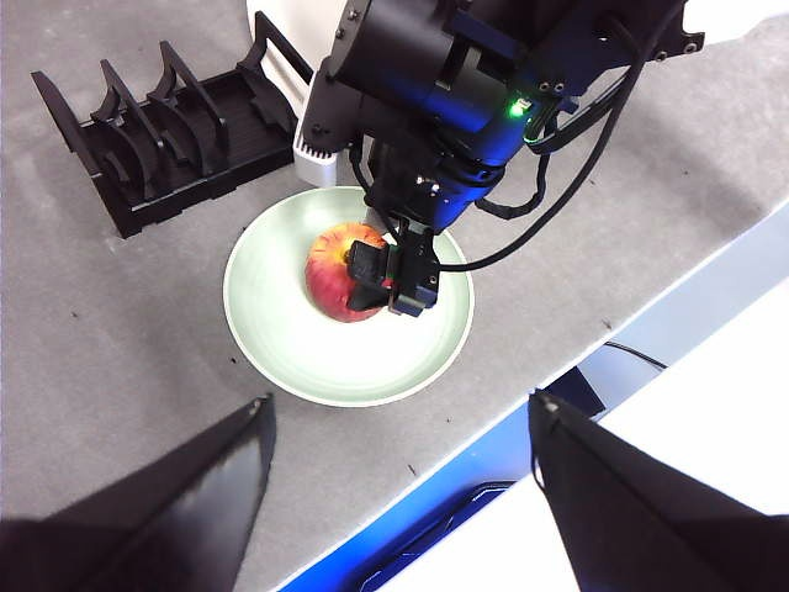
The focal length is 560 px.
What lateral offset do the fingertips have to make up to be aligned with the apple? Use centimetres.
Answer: 5.3 centimeters left, more or less.
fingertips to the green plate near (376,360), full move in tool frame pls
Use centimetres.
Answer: Go 2.1 centimeters left, 13.0 centimeters down and 28.1 centimeters forward.
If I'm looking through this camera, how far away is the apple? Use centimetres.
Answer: Estimated at 40.4 centimeters.
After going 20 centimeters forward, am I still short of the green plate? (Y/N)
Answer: Y
